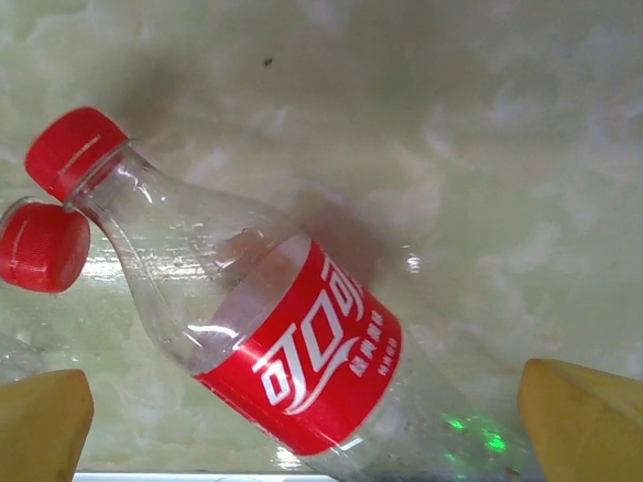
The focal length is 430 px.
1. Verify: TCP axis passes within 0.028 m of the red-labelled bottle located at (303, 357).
Yep
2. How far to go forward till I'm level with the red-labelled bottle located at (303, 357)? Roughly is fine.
0.03 m
